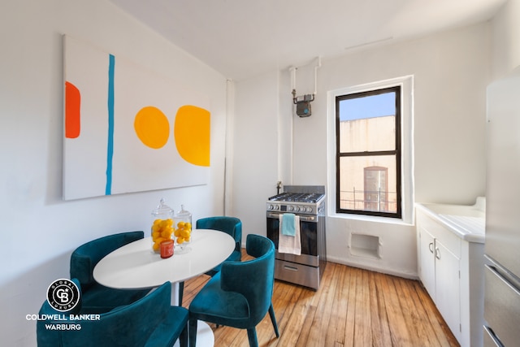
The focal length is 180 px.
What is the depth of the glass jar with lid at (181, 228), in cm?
138.3
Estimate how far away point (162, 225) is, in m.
1.307
